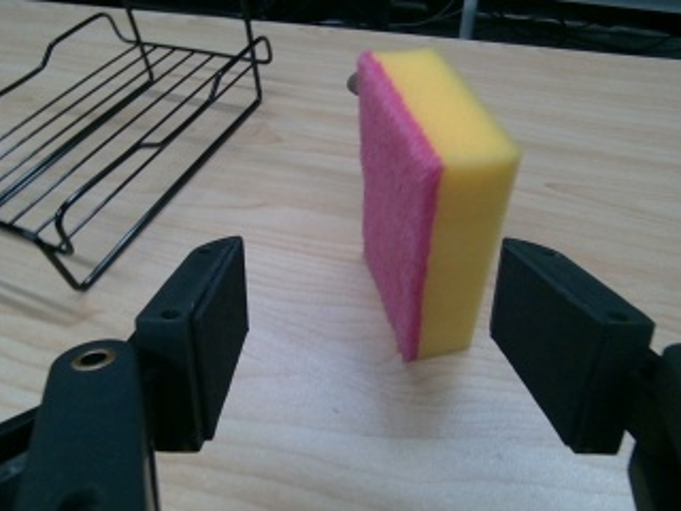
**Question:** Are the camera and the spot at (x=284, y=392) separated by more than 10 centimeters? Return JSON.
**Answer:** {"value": true}

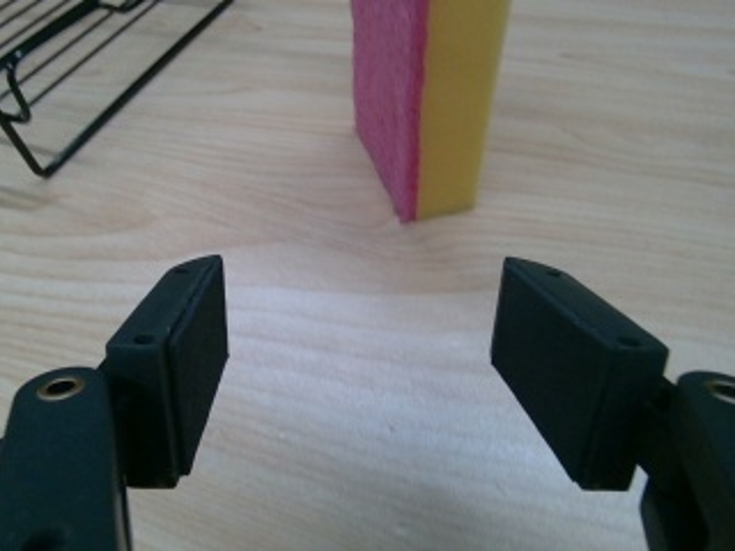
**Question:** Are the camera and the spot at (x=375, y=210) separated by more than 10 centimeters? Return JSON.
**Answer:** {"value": true}

